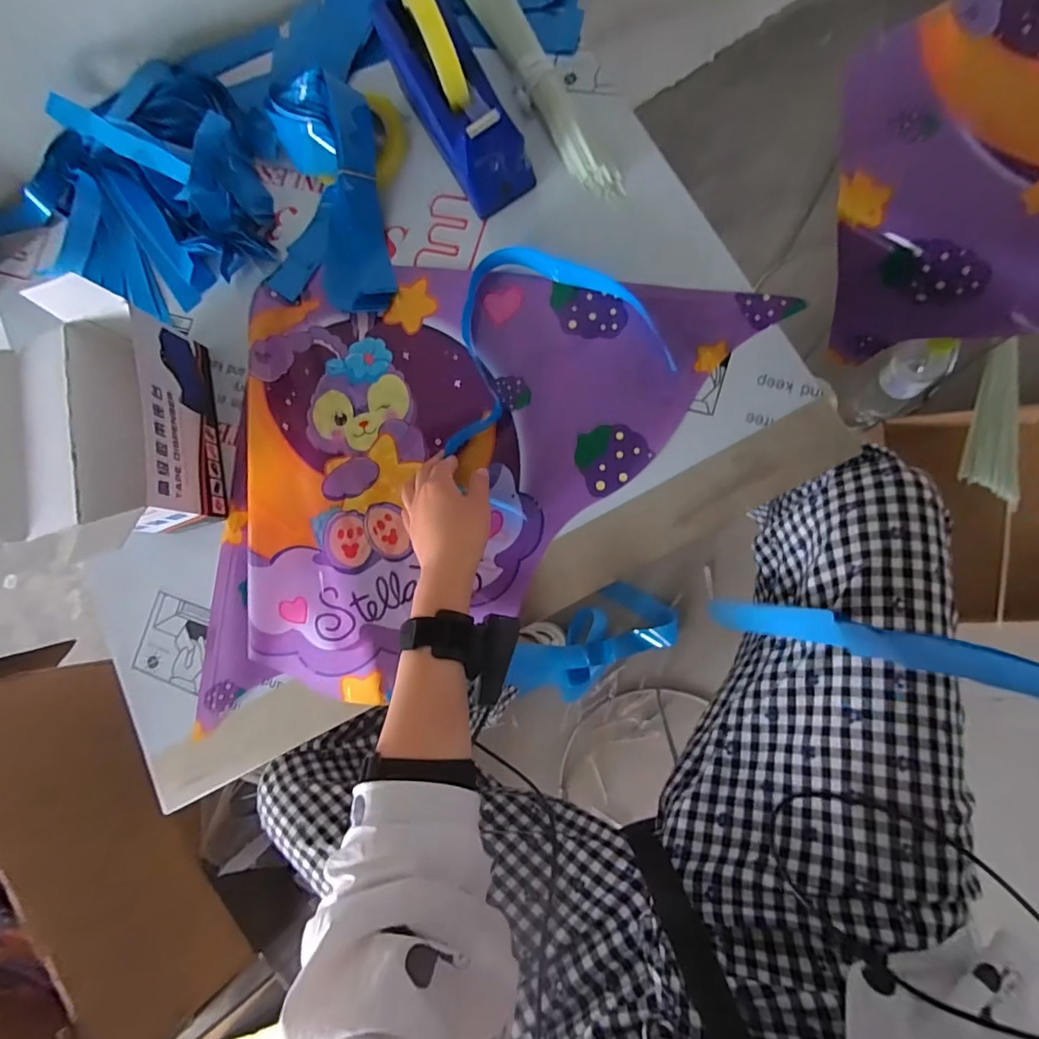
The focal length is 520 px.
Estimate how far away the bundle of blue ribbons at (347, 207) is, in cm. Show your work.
Edges: (331, 75), (334, 308)
Physical size ≈ 25.8 cm
Size in pixels = √((334 − 331)² + (308 − 75)²) = 233 px
Depth = focal length × physical size / size in pixels = 520 × 25.8 / 233 = 57.6 cm
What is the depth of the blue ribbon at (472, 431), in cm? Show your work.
Edges: (446, 455), (620, 282)
Physical size ≈ 25.5 cm
Size in pixels = √((620 − 446)² + (455 − 282)²) = 245 px
Depth = focal length × physical size / size in pixels = 520 × 25.5 / 245 = 54.1 cm
